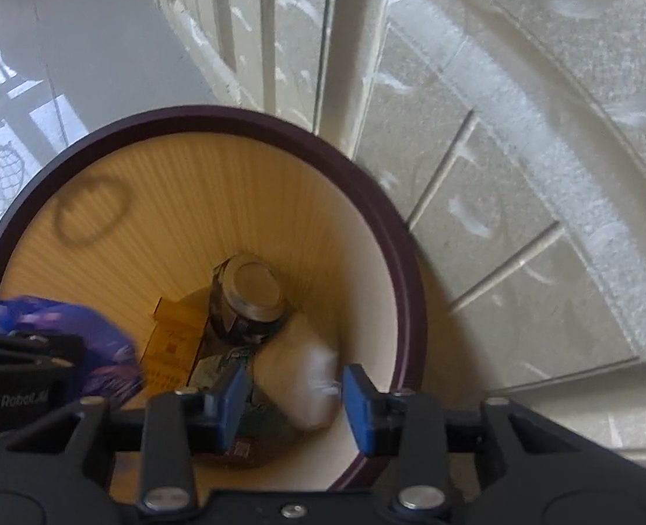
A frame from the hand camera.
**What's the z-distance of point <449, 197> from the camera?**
6.9 inches

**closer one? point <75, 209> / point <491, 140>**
point <491, 140>

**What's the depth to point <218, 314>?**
15.3 inches

